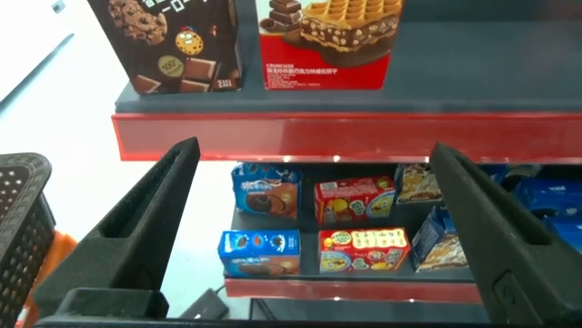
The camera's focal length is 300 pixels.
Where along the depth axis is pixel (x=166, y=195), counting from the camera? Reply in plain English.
From the viewpoint of this photo, pixel (x=166, y=195) is 96 millimetres away.
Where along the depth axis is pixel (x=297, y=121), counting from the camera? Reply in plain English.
From the viewpoint of this photo, pixel (x=297, y=121) is 243 millimetres away.
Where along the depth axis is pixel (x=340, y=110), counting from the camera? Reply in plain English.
From the viewpoint of this photo, pixel (x=340, y=110) is 243 millimetres away.
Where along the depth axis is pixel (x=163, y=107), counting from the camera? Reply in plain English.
From the viewpoint of this photo, pixel (x=163, y=107) is 253 millimetres away.
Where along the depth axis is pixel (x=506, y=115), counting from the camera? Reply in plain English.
From the viewpoint of this photo, pixel (x=506, y=115) is 232 millimetres away.
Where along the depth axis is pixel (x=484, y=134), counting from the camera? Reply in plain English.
From the viewpoint of this photo, pixel (x=484, y=134) is 239 millimetres away.
